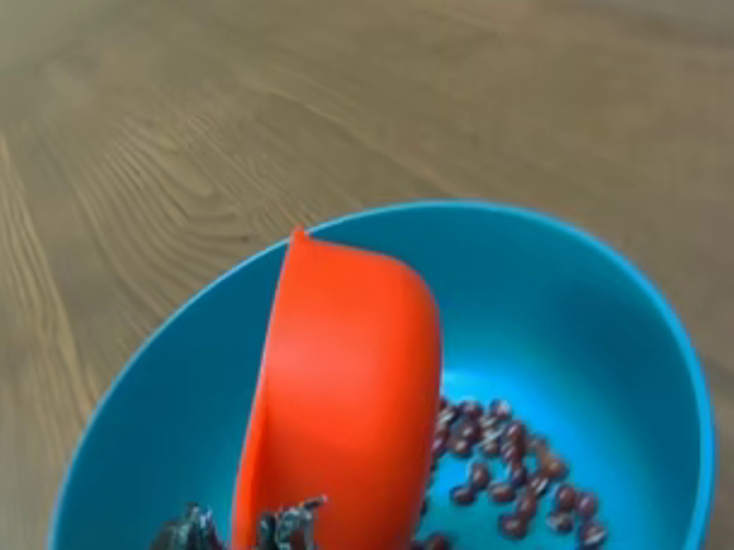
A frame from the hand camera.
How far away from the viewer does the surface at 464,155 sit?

0.440 m

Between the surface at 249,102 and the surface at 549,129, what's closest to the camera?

the surface at 549,129

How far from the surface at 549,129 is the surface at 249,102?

0.248 m

